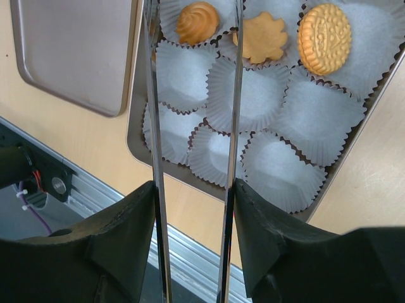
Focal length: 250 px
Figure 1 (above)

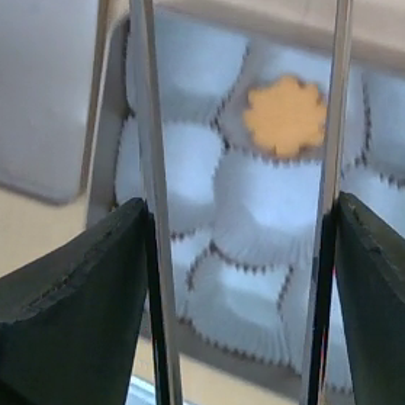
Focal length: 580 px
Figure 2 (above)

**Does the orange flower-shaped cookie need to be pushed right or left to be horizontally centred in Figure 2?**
Left

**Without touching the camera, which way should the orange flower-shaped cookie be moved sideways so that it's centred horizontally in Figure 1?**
Left

